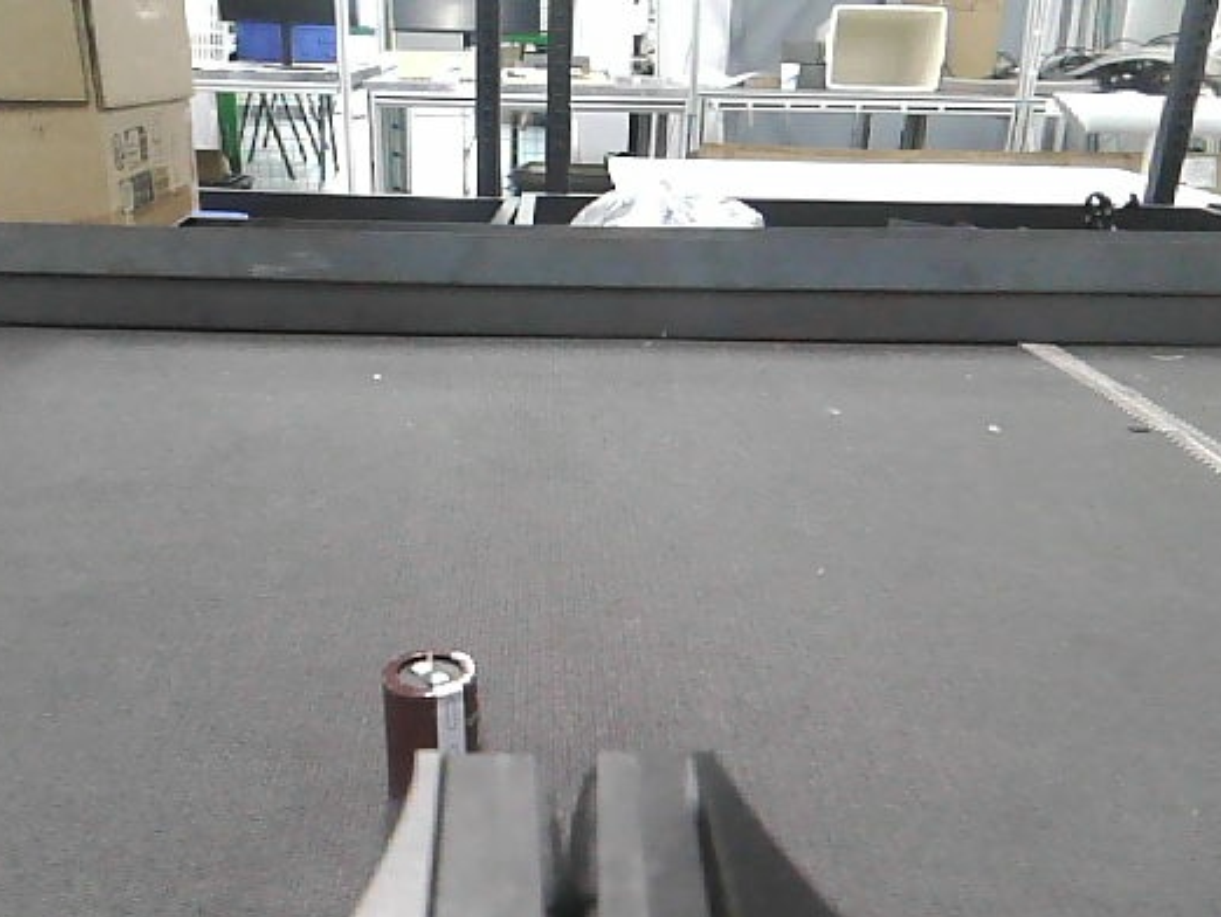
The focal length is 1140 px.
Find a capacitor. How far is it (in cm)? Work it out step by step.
Position in the image: (429, 719)
Endpoints: (384, 727), (477, 723)
Size in pixels = sqrt((477 - 384)**2 + (727 - 723)**2) = 93 px
True size ~ 2.9 cm
Distance from the camera = focal length * true size / size in pixels = 1140 * 2.9 / 93 = 35.5 cm
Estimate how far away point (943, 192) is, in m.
2.081
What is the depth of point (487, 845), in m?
0.096
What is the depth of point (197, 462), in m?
0.637
